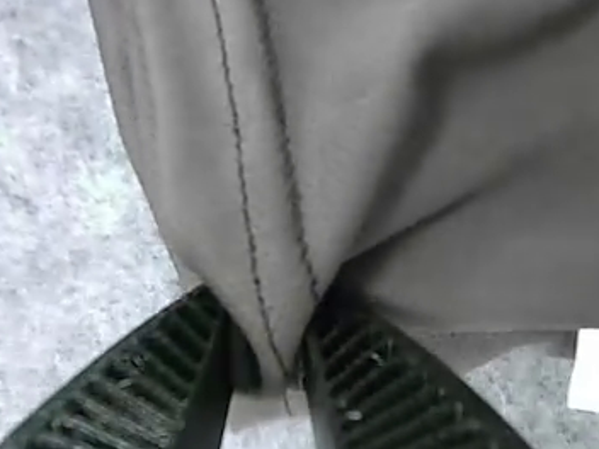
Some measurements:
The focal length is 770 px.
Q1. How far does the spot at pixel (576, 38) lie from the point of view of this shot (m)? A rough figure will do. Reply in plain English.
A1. From where the picture was taken, the spot at pixel (576, 38) is about 0.12 metres away.

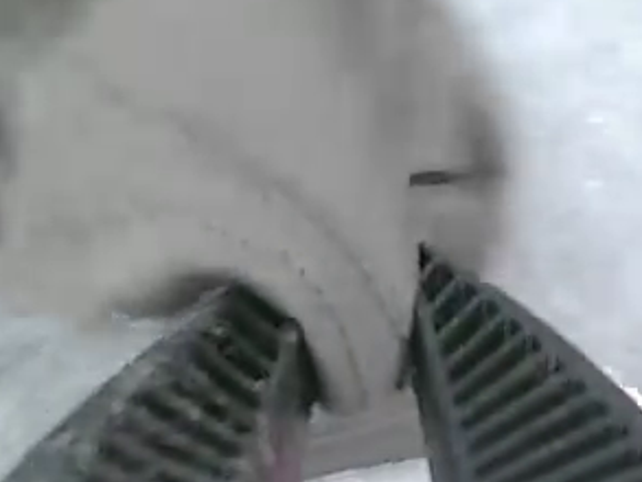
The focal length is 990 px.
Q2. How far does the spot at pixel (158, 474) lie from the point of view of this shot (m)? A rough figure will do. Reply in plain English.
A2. From where the picture was taken, the spot at pixel (158, 474) is about 0.10 metres away.

